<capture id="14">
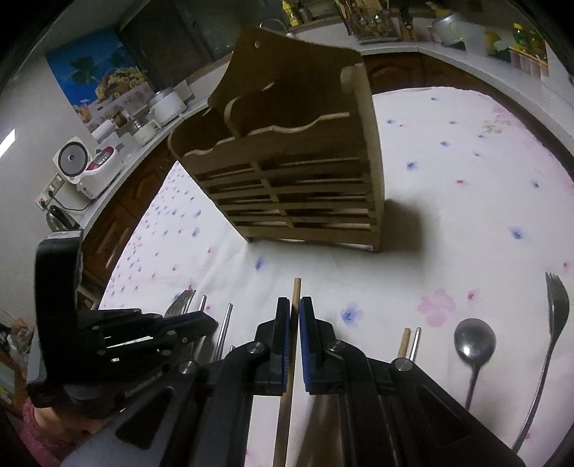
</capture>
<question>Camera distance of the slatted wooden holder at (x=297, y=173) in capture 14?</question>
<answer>5 inches</answer>
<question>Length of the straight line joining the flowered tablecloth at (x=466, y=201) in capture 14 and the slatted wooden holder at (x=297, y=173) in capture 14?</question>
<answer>7 inches</answer>
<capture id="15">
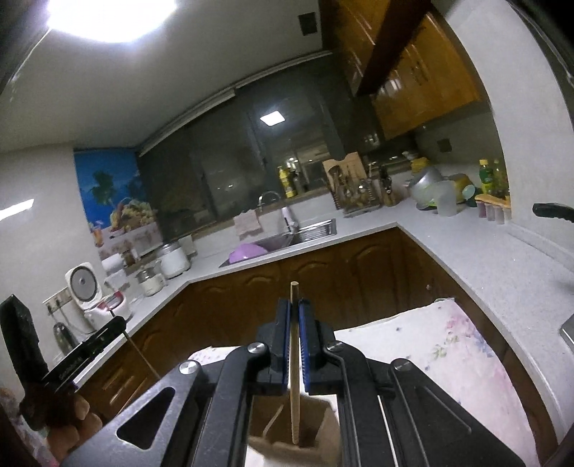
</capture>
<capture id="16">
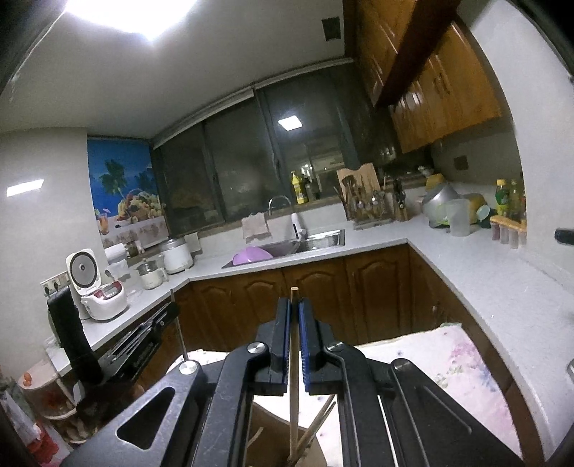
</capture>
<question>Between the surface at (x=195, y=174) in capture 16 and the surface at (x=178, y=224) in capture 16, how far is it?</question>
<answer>23 inches</answer>
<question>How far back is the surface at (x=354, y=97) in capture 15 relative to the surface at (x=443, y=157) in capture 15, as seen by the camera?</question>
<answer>14 inches</answer>
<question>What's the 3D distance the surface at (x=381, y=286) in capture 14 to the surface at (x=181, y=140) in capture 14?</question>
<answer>8 inches</answer>
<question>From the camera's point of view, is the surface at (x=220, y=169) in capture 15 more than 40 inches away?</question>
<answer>yes</answer>
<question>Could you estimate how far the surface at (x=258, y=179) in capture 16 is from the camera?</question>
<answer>74 inches</answer>
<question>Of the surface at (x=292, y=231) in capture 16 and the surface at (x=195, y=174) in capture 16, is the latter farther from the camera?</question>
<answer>yes</answer>
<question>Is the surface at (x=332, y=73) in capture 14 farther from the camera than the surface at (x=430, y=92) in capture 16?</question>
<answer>no</answer>
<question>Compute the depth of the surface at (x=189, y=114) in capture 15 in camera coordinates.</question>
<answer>68 inches</answer>
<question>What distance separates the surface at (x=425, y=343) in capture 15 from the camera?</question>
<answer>15 inches</answer>
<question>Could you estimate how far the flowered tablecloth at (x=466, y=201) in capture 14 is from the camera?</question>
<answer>6 inches</answer>
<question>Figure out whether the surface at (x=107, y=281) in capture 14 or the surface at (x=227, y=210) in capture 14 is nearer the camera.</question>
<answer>the surface at (x=227, y=210) in capture 14</answer>
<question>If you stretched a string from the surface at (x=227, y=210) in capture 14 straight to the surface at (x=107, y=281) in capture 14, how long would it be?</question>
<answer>38 inches</answer>
